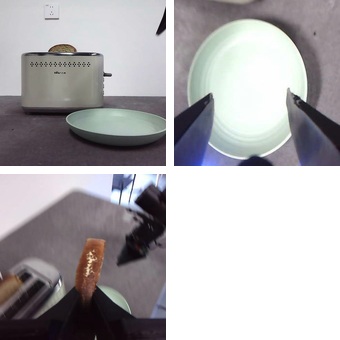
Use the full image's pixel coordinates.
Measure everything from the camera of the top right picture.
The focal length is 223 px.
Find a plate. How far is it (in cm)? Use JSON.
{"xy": [248, 51], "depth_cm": 34.7}
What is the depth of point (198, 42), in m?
0.420
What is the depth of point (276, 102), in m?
0.317
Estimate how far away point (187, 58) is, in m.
0.427
